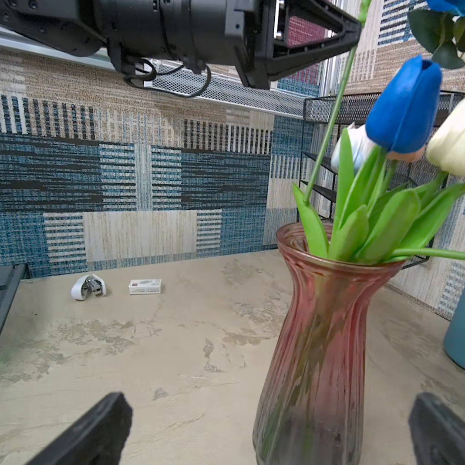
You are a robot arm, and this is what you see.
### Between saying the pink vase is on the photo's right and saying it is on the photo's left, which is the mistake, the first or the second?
the second

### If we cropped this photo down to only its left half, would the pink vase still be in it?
no

